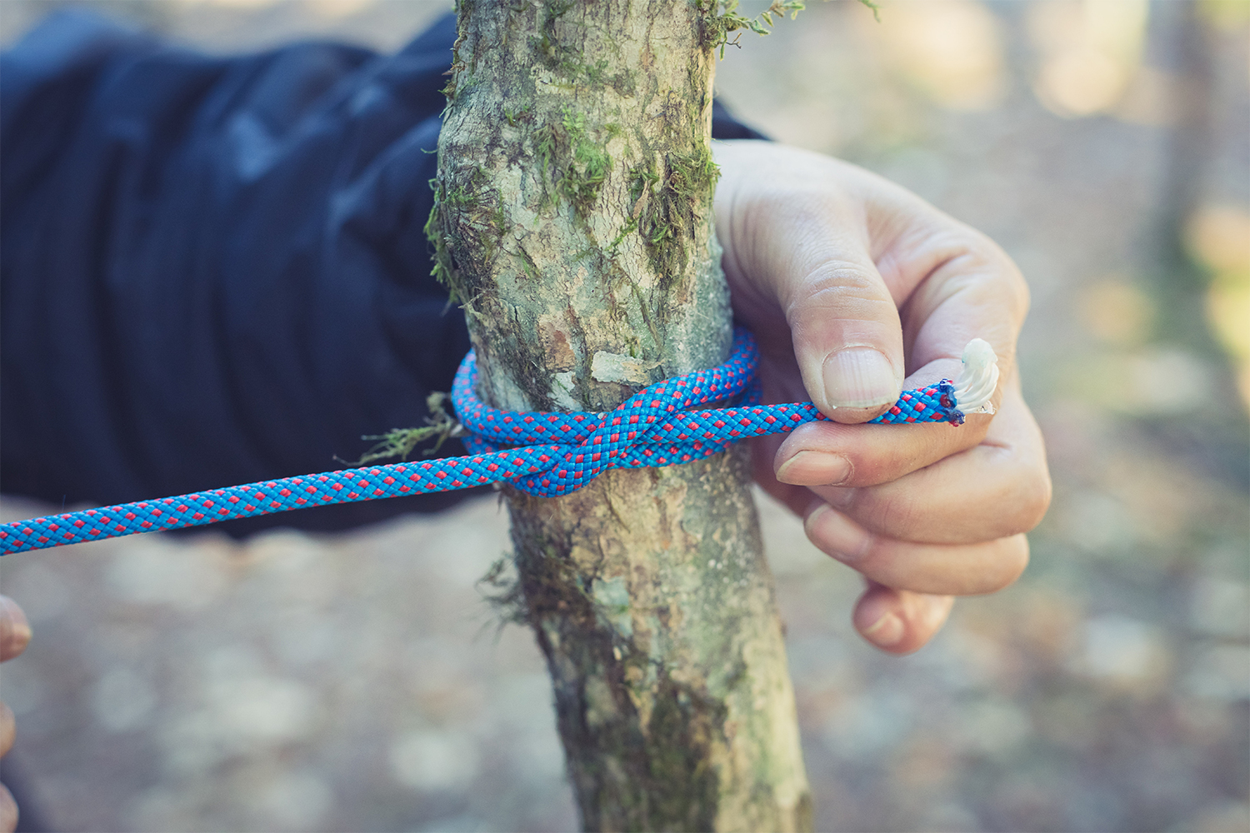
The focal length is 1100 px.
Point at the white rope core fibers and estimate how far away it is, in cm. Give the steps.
Position in the image: (977, 379)
Opposite edges: (972, 412), (982, 339)
Size in pixels = √((982 − 972)² + (412 − 339)²) = 74 px
Actual size ≈ 1.6 cm
Distance = focal length × actual size ÷ size in pixels = 1100 × 1.6 ÷ 74 = 23.8 cm
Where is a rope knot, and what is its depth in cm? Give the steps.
Position in the image: (614, 428)
Opposite edges: (469, 446), (757, 399)
Size in pixels = √((757 − 469)² + (446 − 399)²) = 292 px
Actual size ≈ 6.2 cm
Distance = focal length × actual size ÷ size in pixels = 1100 × 6.2 ÷ 292 = 23.4 cm
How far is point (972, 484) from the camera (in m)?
0.28
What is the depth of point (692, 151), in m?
0.22
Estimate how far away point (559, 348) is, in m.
0.23
